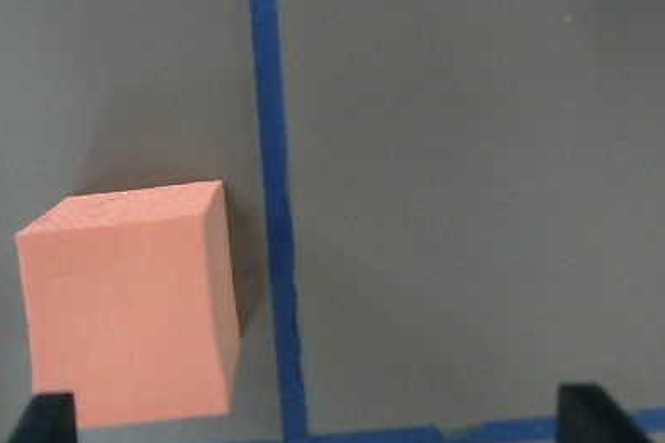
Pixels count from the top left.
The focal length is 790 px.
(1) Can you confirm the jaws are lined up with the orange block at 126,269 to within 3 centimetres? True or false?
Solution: false
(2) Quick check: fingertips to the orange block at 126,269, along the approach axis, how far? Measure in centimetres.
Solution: Around 7.5 centimetres to go.
